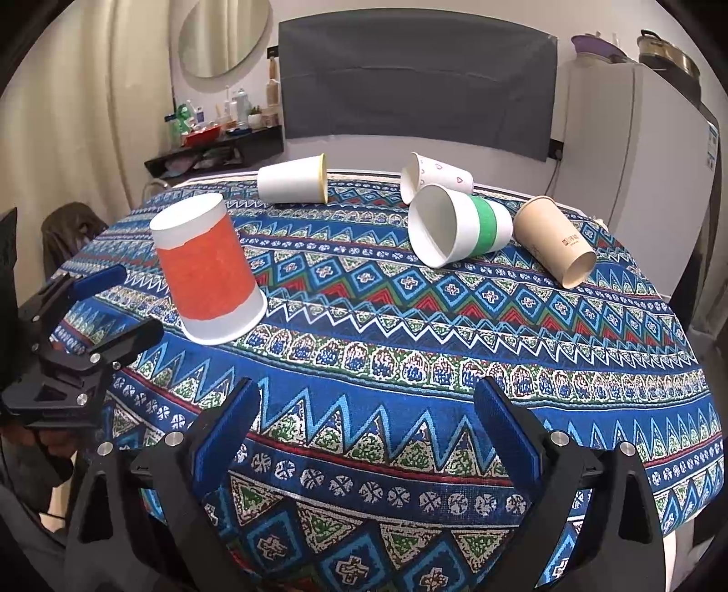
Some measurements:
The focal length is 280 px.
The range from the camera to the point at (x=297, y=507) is 10.2 centimeters.
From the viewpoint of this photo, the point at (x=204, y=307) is 16.3 centimeters away.
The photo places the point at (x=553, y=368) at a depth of 16.1 centimeters.
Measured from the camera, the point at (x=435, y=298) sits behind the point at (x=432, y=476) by 10.3 centimeters.
